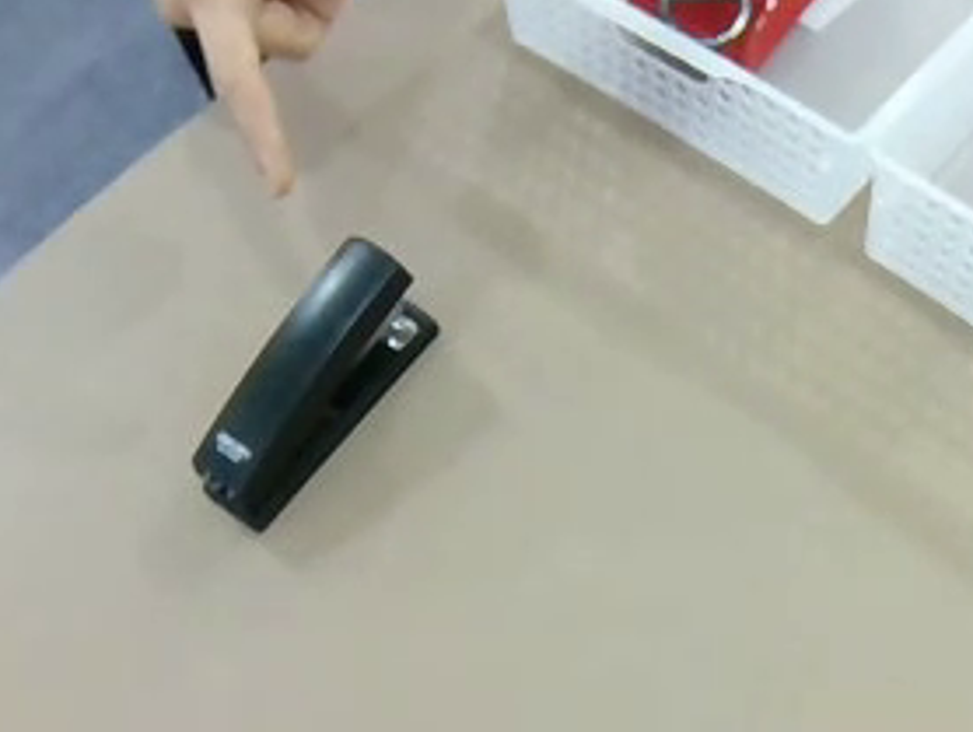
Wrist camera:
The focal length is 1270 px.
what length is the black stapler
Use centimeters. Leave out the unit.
11.9
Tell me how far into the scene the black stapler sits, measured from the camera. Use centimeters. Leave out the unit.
48.8
